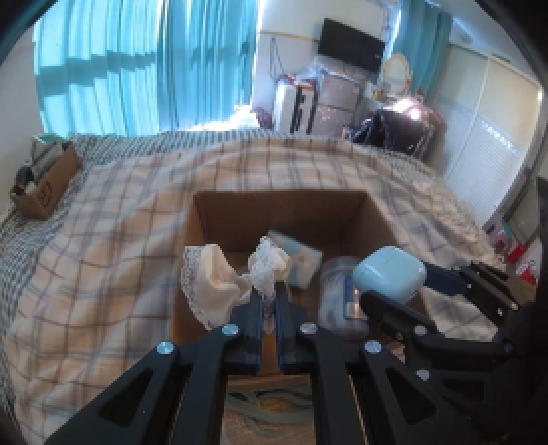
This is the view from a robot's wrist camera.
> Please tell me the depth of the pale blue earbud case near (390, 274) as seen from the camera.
About 0.120 m.
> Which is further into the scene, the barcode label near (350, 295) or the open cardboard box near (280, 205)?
The open cardboard box.
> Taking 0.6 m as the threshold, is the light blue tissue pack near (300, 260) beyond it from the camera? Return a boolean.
False
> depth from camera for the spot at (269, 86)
About 1.729 m.
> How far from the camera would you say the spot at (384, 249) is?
About 0.139 m.
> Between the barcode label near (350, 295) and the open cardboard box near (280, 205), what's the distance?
About 0.130 m.
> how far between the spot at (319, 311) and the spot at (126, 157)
About 0.522 m.
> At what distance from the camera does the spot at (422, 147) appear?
About 1.847 m.
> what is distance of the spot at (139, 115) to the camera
About 1.240 m.
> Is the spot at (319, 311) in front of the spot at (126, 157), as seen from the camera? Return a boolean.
True
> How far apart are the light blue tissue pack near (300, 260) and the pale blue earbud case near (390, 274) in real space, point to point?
About 0.137 m.
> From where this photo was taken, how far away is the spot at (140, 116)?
About 1.283 m.
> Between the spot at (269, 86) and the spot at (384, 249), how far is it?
About 2.181 m.
